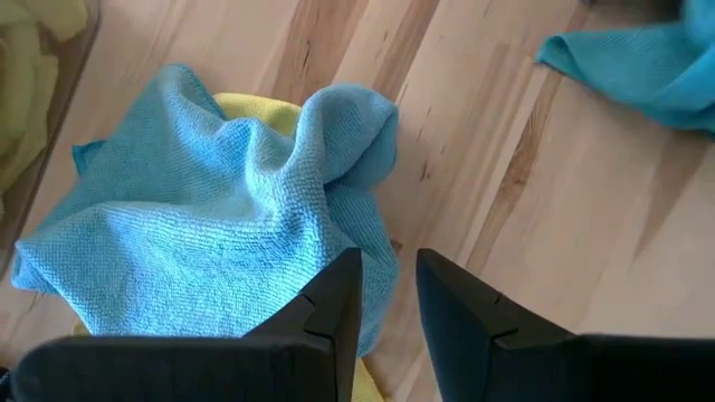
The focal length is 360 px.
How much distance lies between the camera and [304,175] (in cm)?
14.9

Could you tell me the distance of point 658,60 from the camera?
0.775 ft

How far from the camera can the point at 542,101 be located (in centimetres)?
24.6

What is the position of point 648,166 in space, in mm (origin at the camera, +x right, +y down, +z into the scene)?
(199, -26, 246)

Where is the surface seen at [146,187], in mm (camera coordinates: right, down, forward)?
(-127, -10, 215)

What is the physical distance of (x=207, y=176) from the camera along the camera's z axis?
0.195 meters

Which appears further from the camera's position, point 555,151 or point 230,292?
point 555,151

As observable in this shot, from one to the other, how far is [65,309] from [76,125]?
123mm

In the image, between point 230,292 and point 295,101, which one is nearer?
point 230,292

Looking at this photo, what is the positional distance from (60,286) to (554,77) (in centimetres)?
32.1

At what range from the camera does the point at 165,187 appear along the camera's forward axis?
0.704ft

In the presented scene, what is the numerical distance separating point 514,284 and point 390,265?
11.0cm

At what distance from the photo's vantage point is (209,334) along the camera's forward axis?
17.9 cm

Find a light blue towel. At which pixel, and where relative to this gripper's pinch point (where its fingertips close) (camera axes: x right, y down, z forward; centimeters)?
(223,212), offset (-7.3, -1.5, 5.7)

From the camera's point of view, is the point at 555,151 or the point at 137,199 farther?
the point at 555,151

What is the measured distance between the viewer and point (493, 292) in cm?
7.4

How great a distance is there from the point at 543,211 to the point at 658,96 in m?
0.102

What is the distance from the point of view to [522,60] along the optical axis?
24.6 centimetres
